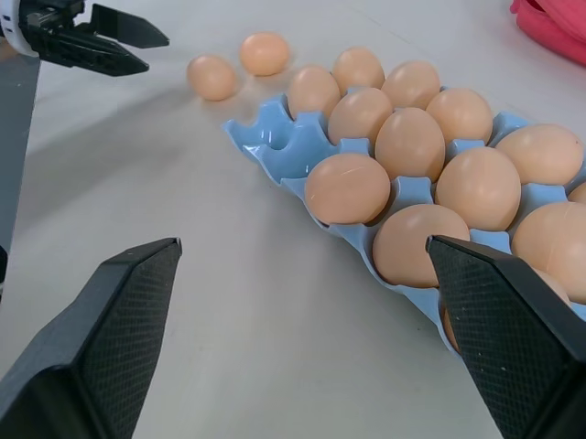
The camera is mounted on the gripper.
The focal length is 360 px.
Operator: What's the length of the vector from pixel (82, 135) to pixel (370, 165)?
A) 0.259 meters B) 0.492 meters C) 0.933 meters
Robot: A
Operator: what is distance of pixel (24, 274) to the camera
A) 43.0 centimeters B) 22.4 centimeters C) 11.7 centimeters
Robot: B
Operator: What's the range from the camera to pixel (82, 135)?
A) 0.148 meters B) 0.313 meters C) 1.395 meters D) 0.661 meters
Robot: B
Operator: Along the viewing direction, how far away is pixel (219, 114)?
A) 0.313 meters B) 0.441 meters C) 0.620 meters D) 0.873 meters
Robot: A
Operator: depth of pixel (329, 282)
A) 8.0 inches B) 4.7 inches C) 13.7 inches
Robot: A
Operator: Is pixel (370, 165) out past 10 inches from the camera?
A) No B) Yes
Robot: A
